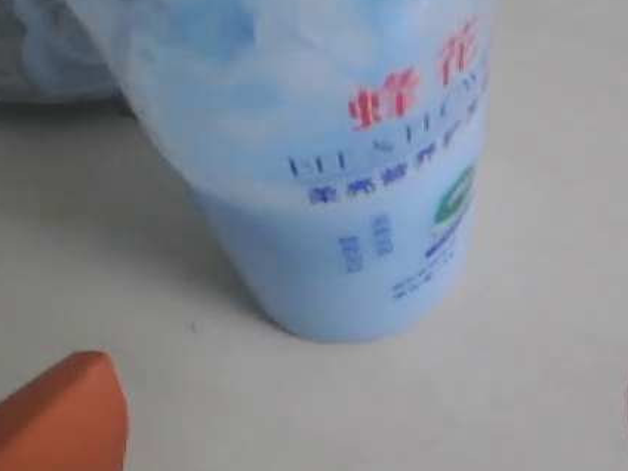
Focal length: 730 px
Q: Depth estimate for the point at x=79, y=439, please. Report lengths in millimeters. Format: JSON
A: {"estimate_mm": 99}
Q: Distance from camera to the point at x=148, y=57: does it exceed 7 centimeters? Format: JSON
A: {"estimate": true}
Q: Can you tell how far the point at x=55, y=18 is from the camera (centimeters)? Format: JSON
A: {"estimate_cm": 34.7}
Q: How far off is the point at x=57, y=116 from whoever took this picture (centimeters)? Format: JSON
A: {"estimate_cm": 32.5}
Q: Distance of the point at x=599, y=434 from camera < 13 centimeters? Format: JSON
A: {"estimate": false}
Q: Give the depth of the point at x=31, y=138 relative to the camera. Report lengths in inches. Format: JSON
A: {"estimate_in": 12.7}
